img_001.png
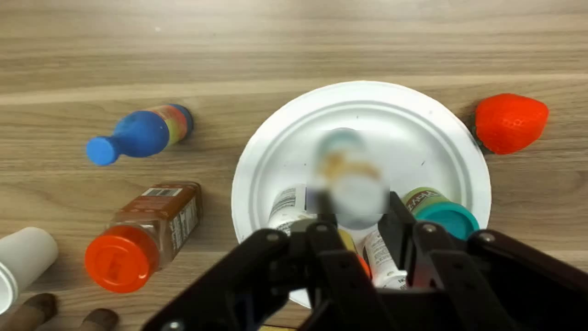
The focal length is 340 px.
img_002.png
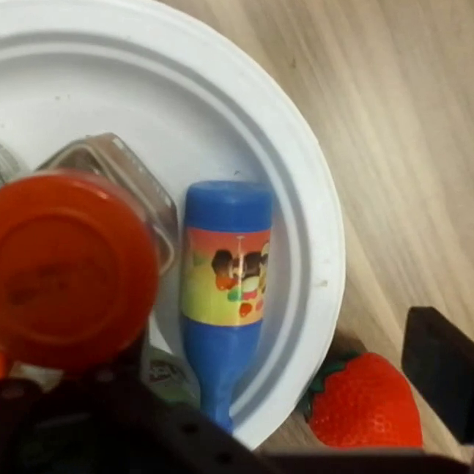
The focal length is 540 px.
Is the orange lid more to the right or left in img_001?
left
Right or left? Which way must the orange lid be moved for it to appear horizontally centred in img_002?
right
